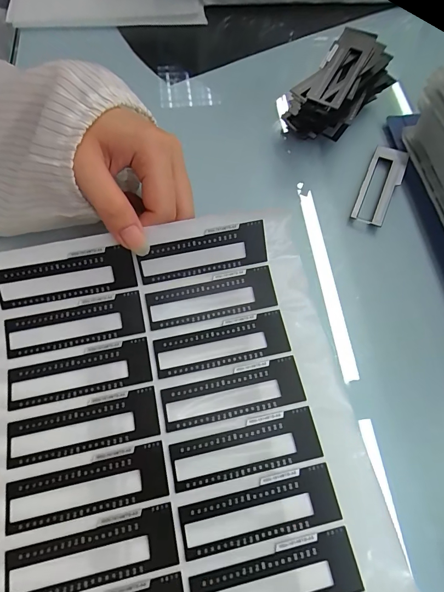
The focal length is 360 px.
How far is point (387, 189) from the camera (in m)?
0.302
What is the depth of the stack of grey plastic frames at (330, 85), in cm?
31.3
